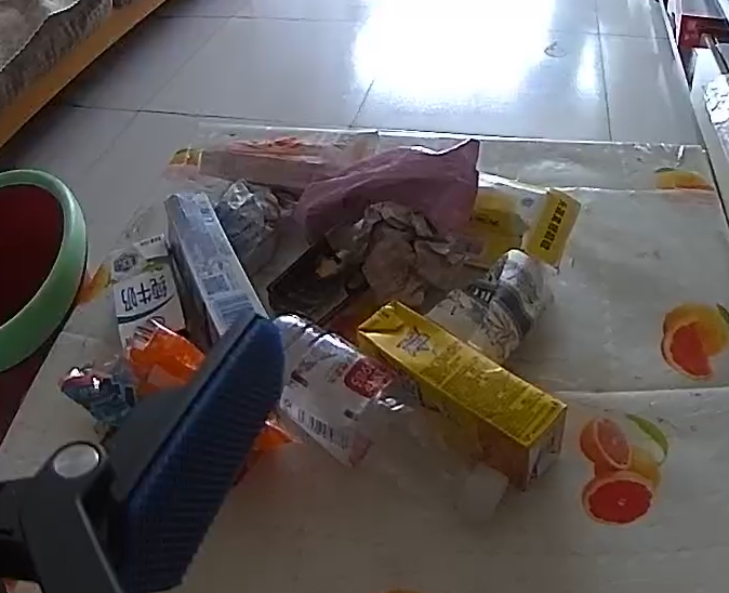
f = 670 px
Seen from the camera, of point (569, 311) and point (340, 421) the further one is point (569, 311).
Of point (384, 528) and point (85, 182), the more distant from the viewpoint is point (85, 182).
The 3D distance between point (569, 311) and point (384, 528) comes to 8 in.
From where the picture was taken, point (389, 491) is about 15 in away.
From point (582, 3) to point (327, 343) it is 75 in.
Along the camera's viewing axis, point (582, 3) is 74 in out.
